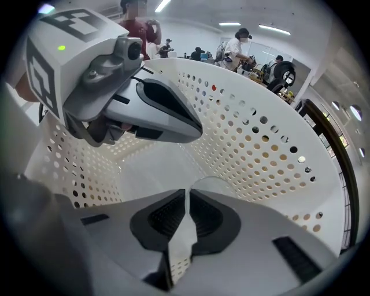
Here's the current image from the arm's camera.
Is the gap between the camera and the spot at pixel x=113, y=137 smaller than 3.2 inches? no
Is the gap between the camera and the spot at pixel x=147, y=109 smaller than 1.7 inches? no
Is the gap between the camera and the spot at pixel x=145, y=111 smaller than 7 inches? yes
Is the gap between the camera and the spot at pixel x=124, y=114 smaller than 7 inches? yes
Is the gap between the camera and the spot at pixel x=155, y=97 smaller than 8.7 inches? yes
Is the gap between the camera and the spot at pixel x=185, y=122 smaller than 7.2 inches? yes
